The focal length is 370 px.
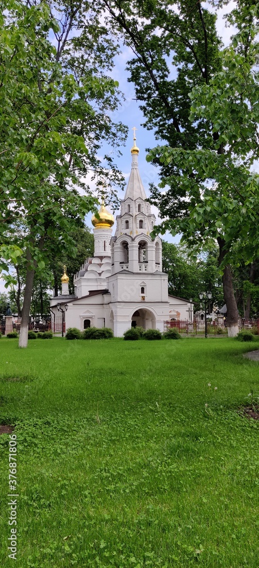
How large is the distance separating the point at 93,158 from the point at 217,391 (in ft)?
45.5

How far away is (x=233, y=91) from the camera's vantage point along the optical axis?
539 cm

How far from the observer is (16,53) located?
502 cm

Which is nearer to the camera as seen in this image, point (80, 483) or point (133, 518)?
point (133, 518)

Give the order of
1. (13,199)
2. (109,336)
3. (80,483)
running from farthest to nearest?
(109,336) > (13,199) > (80,483)

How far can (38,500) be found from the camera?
3256mm

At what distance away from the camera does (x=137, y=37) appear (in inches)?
578

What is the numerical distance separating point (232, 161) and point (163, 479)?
465 centimetres

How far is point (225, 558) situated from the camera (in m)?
2.45

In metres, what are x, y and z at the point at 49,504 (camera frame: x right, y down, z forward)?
(-0.70, 1.92, 3.19)

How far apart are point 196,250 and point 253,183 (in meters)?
2.16

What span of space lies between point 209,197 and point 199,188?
2.08ft

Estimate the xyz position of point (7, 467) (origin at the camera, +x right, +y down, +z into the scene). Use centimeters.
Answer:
(-134, 200, 400)

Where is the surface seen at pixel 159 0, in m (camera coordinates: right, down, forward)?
(1.12, -10.64, 13.73)

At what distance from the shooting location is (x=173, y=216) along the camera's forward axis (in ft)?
57.2

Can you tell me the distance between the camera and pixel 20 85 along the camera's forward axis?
5508mm

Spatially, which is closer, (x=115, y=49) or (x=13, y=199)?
(x=13, y=199)

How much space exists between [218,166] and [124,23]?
473 inches

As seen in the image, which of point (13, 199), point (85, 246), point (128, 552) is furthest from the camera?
point (85, 246)

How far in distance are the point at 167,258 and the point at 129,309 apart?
17915mm

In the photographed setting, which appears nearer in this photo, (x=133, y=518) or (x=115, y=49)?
(x=133, y=518)

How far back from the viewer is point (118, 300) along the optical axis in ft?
106

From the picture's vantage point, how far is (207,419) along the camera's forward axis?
18.0 ft
